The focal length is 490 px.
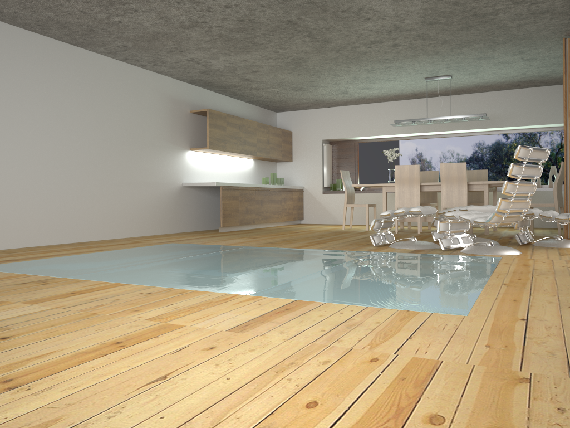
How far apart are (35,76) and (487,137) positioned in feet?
25.1

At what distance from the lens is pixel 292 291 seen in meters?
2.76

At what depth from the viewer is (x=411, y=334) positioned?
6.09 feet

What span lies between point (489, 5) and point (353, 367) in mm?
4633

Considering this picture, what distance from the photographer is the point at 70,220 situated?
6.08m

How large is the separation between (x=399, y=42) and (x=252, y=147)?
12.7ft

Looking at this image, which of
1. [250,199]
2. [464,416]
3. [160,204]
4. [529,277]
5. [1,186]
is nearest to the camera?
[464,416]

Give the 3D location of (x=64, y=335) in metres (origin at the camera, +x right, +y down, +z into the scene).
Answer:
(-0.84, 0.52, 1.87)

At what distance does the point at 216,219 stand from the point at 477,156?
5080 millimetres

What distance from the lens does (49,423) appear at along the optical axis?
1.13 m

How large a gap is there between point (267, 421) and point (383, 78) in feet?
24.2

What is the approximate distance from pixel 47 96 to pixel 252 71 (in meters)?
2.89

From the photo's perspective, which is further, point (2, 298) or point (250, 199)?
point (250, 199)

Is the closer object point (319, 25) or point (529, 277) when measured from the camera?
point (529, 277)

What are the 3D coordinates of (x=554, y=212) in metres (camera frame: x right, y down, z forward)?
(2.96, 0.14, 5.42)

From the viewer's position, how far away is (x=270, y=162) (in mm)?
10661

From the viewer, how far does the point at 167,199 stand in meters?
7.68

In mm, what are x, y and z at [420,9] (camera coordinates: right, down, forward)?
(1384, -1938, 5039)

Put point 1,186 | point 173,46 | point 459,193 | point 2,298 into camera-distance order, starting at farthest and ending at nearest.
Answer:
point 459,193
point 173,46
point 1,186
point 2,298

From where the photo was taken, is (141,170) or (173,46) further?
(141,170)

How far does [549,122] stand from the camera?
27.9ft

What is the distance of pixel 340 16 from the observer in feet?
17.1

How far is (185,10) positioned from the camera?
503cm
